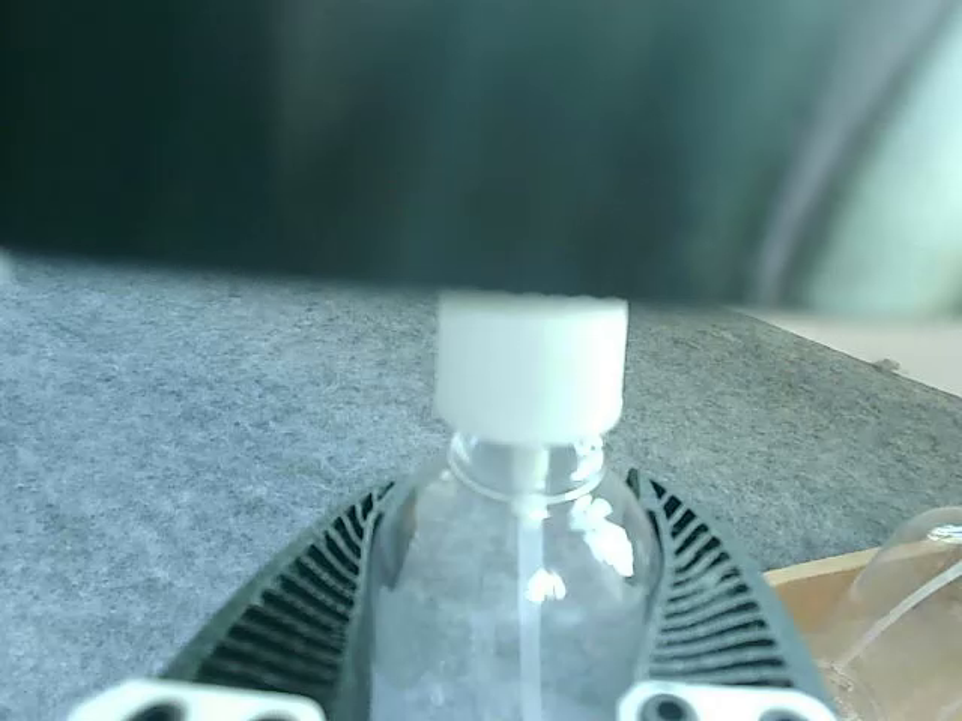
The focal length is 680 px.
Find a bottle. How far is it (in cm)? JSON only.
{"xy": [516, 556], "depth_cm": 9.0}
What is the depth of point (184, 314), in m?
0.38
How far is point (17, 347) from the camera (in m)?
0.34
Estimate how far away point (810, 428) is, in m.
0.38
